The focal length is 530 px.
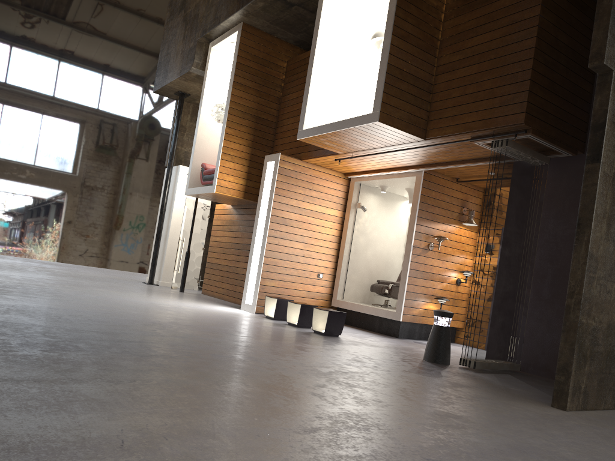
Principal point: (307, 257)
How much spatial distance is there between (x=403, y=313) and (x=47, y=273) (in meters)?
8.04

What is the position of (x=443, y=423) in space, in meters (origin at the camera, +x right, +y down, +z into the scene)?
(0.94, 1.15, 3.68)

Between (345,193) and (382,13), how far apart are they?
3.45 m

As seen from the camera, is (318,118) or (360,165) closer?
(318,118)

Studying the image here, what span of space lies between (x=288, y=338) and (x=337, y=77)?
4.66 meters

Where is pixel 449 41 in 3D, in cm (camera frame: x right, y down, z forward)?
(203, -308, 759)

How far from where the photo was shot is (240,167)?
11.0 m

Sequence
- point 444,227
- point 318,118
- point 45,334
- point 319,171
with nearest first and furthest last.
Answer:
point 45,334, point 318,118, point 444,227, point 319,171

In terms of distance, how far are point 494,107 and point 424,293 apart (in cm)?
382

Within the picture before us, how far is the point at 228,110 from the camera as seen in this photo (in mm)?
10737

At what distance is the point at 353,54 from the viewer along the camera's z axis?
30.2 ft

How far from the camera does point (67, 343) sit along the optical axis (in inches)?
174

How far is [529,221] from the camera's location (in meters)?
7.18

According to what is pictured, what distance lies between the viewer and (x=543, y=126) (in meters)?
6.62

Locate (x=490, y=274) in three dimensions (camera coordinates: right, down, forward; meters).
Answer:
(2.34, 0.22, 6.78)

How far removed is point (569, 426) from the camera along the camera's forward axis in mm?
4236

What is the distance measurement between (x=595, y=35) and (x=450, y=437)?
13.3 ft

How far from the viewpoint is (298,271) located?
10511 millimetres

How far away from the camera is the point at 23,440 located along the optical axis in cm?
222

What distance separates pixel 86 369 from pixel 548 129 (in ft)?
19.5

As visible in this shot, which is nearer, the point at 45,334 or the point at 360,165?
the point at 45,334

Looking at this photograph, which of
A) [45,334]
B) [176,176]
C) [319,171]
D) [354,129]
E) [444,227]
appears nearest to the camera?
[45,334]

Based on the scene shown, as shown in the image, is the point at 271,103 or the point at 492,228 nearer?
the point at 492,228
